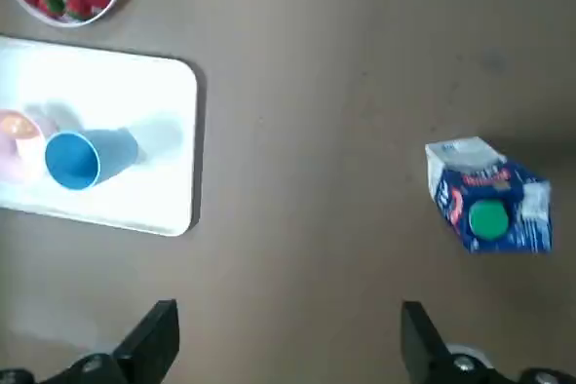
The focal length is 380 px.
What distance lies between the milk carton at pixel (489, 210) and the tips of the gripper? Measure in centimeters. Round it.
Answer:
25 centimeters
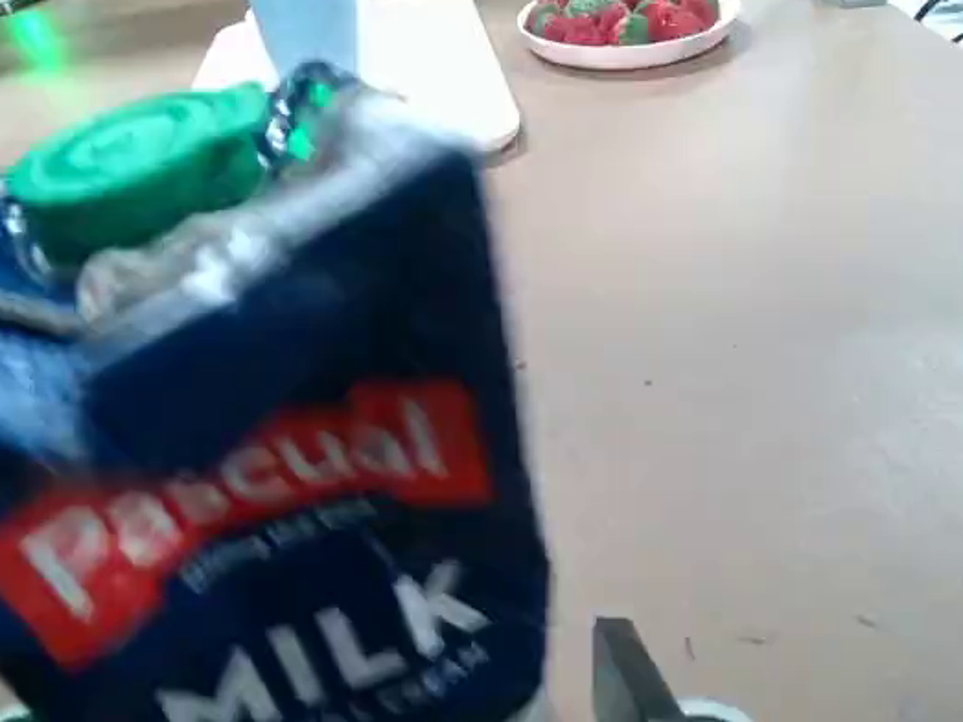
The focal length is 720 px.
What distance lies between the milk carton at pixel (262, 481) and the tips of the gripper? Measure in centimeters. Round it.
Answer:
9 centimeters
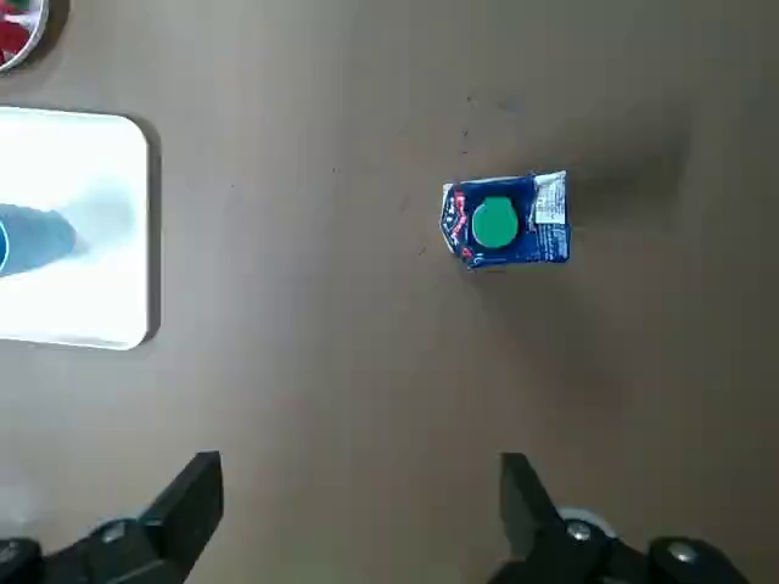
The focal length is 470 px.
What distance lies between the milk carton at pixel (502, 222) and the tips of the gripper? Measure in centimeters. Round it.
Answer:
23 centimeters
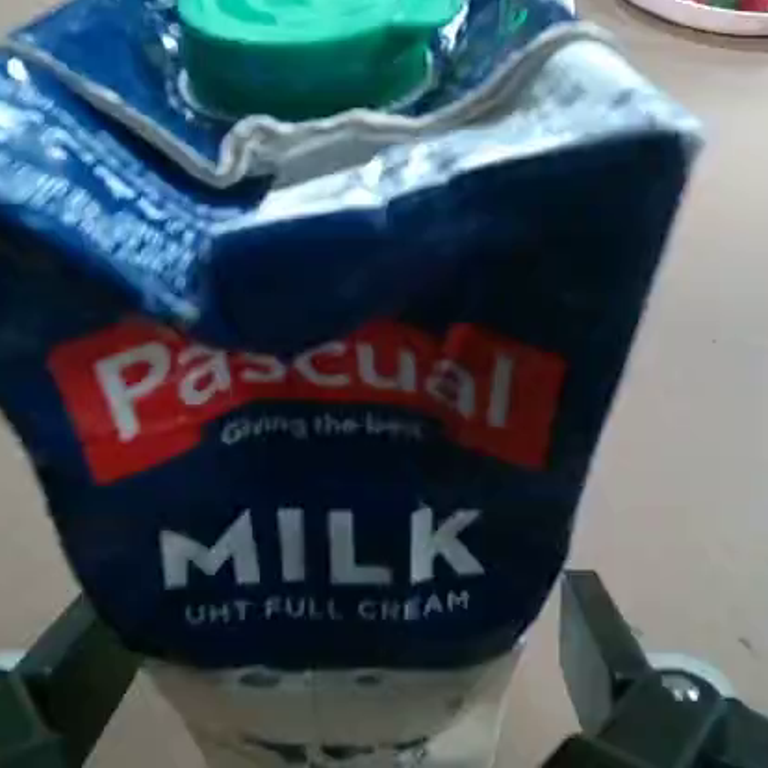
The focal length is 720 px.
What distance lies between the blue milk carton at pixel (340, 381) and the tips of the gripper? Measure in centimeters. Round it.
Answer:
9 centimeters
